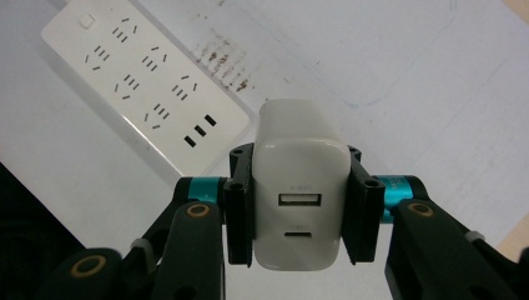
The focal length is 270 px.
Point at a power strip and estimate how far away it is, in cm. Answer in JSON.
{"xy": [151, 84], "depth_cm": 25.7}
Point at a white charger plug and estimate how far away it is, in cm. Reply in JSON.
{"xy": [302, 158], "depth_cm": 8.3}
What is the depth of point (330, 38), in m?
0.289
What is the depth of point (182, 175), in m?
0.255
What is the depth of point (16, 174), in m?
0.281
